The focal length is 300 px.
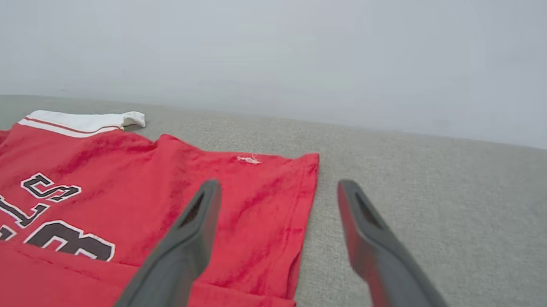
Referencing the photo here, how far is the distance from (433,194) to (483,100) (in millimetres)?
319

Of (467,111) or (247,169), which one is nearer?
(247,169)

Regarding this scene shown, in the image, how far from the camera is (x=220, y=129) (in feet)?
1.310

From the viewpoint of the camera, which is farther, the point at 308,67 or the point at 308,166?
the point at 308,67

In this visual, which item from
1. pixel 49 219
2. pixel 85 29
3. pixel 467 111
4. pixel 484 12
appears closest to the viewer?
pixel 49 219

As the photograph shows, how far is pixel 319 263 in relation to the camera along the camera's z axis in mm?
222

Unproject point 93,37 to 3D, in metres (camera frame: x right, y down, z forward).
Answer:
(-0.371, -0.239, 0.623)

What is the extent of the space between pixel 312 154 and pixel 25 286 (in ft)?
0.868

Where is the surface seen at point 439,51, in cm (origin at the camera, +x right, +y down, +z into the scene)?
(26.5, -16.2, 47.7)

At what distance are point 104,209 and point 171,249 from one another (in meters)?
0.233

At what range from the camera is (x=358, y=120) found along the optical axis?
22.58 inches

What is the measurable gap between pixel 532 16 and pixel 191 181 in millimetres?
524

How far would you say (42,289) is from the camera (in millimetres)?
206

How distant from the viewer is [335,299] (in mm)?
199

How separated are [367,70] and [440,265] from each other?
380 mm

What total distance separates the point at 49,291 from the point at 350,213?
0.763ft

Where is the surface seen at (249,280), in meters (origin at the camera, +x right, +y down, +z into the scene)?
(-0.017, 0.091, 0.208)

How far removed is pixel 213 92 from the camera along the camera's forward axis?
0.620 meters

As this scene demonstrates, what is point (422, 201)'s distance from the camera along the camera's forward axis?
0.277 m

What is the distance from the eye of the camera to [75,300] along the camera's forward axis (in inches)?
7.83

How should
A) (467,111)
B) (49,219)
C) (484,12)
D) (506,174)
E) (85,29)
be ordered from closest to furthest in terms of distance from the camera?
(49,219) < (506,174) < (484,12) < (467,111) < (85,29)

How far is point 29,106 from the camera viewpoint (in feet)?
1.613

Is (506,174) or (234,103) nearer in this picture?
(506,174)
